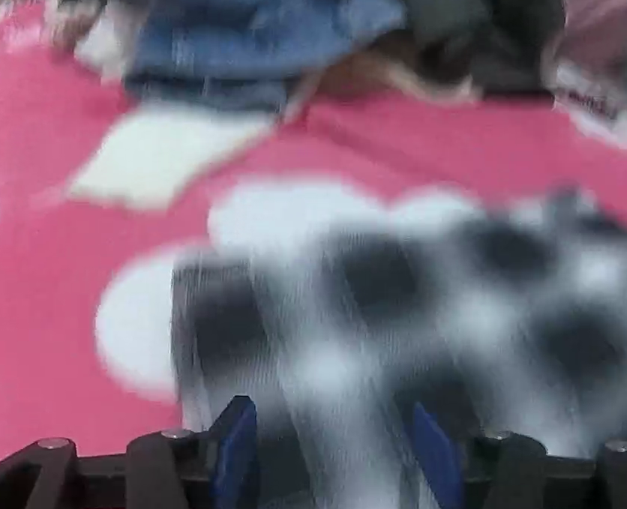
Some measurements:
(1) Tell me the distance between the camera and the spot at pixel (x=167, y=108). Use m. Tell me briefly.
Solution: I'd say 0.42 m.
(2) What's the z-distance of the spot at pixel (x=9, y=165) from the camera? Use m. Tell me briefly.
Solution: About 0.36 m from the camera.
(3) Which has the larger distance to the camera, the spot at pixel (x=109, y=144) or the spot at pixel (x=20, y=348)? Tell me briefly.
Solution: It's the spot at pixel (x=109, y=144).
